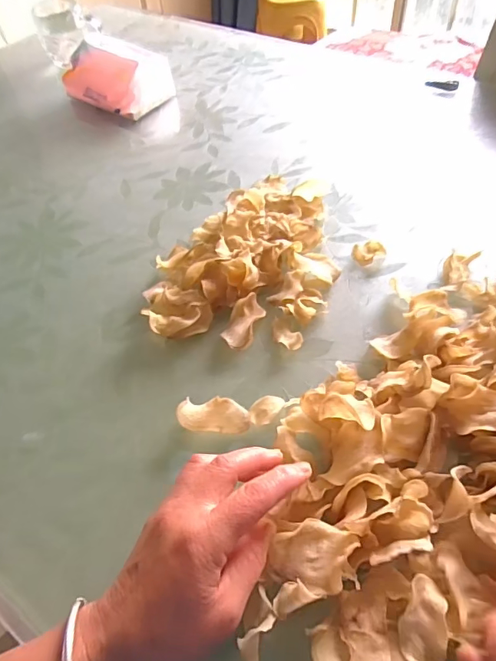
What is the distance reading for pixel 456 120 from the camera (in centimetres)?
60.8

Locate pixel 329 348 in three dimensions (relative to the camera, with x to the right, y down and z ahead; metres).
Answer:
(0.070, 0.015, 0.401)

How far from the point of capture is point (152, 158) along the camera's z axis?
23.70 inches

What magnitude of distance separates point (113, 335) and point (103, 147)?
32.6 centimetres

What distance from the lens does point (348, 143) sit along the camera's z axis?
58.7 centimetres

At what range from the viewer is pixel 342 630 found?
0.269 metres

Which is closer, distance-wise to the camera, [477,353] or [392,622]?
[392,622]

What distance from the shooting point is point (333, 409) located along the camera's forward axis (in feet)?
1.046

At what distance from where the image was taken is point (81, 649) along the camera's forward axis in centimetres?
23.2

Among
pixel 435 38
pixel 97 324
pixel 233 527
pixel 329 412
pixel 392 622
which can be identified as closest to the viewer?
pixel 233 527

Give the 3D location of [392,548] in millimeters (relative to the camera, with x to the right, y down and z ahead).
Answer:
(86, 130, 280)

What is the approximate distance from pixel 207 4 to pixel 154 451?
2.380 m

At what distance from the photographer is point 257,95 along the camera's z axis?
0.679m

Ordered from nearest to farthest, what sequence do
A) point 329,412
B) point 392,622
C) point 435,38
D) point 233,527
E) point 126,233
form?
1. point 233,527
2. point 392,622
3. point 329,412
4. point 126,233
5. point 435,38

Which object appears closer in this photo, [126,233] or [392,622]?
[392,622]

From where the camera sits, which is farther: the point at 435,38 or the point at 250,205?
the point at 435,38

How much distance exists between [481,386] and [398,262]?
17.0 centimetres

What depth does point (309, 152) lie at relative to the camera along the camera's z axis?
0.583 metres

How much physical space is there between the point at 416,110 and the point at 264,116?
204mm

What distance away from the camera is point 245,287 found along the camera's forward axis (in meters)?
0.427

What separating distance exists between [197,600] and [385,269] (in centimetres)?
34.1

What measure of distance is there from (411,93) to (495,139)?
0.145 metres

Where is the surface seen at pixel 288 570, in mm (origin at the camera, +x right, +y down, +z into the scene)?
(24, 143, 280)
